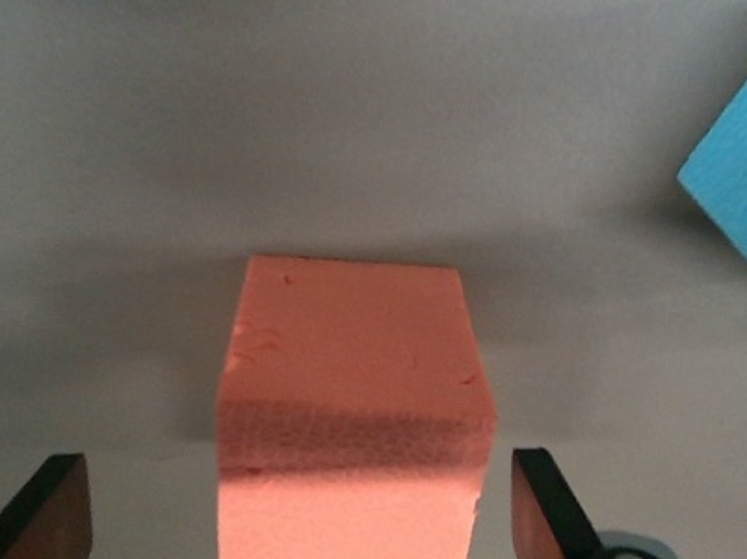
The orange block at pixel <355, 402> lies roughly 2 cm from the fingertips.
